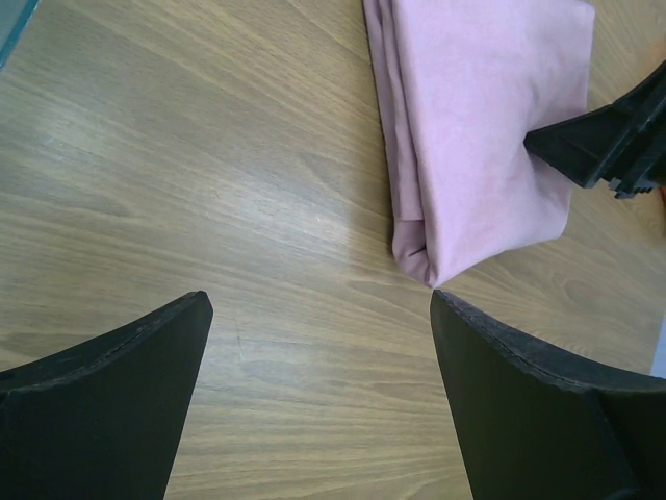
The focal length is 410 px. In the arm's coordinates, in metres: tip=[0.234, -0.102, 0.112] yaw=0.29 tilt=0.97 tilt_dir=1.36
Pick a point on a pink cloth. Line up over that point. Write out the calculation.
Pink cloth: pixel (472, 73)
Going straight down, the gripper lands at: (221, 272)
Offset right in the image ≈ 0.176 m
Offset up in the image ≈ 0.136 m
Image right, in the arm's axes = (cos(yaw), sin(yaw)) = (cos(0.29), sin(0.29)) = (0.958, 0.286)
Image up, in the arm's axes = (-sin(yaw), cos(yaw)) = (-0.286, 0.958)
Move = offset right · image right + offset up · image up = 0.176 · (0.958, 0.286) + 0.136 · (-0.286, 0.958) = (0.130, 0.181) m
Goal = tip + move = (0.234, -0.102) + (0.130, 0.181) = (0.364, 0.079) m
Distance to move = √(0.130² + 0.181²) = 0.223 m
Lined up already (within 0.02 m)? 0.223 ≥ 0.02, so no
